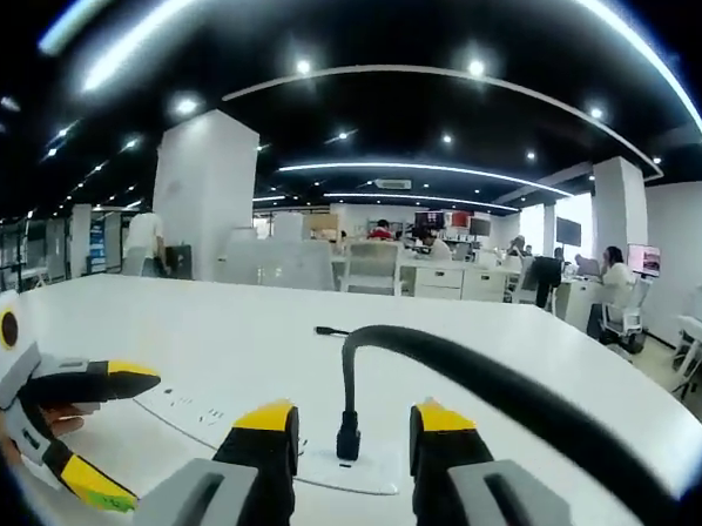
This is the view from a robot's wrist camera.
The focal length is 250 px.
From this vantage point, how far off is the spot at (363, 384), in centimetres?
24.9 centimetres
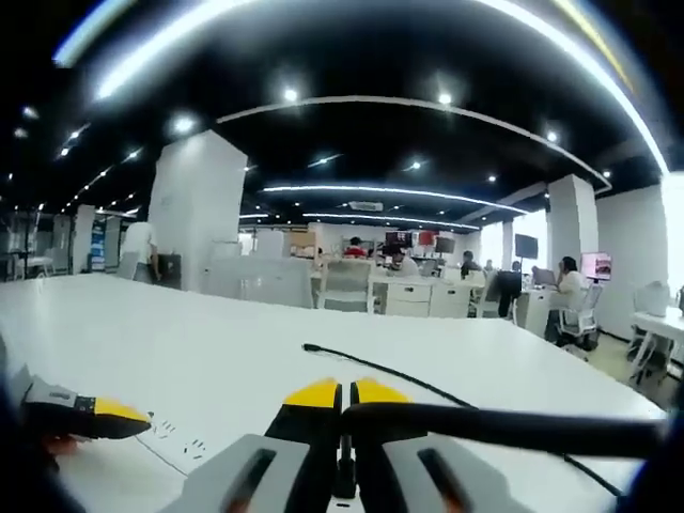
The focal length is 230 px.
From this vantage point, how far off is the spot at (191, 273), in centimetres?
215.8 centimetres
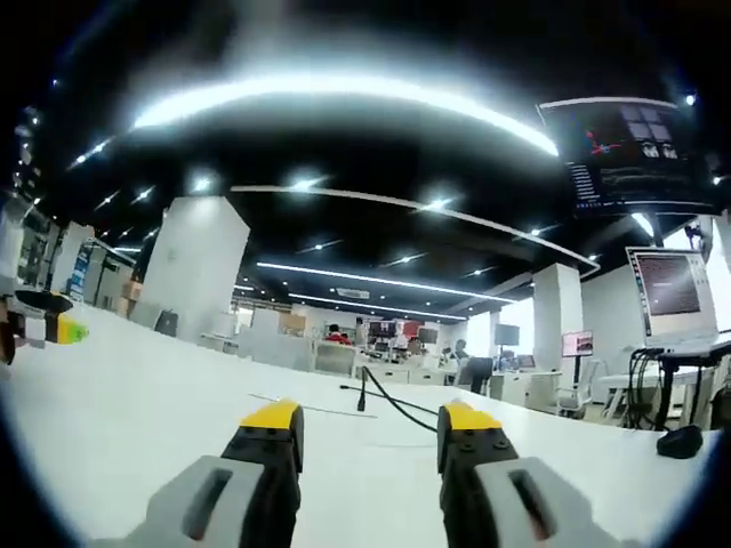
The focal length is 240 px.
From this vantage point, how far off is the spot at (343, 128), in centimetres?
187.8 centimetres
